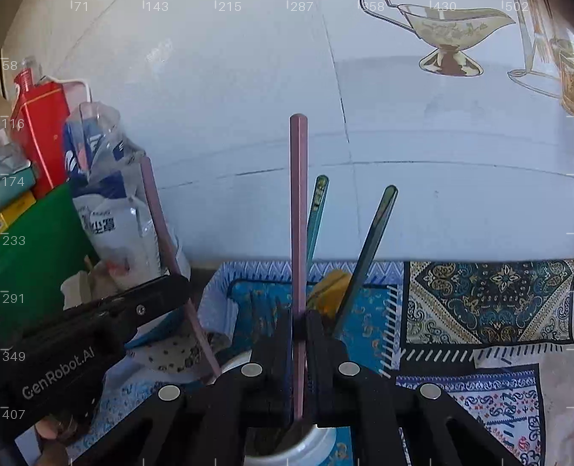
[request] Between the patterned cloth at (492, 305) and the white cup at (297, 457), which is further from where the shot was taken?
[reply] The patterned cloth
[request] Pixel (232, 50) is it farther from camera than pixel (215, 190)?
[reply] No
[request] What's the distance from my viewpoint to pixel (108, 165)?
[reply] 200 mm
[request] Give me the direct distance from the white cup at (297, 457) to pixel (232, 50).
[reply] 319 mm
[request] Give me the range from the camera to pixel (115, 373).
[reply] 226 mm
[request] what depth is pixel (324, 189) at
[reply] 162 mm
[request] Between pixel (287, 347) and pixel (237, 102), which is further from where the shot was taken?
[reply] Pixel (237, 102)
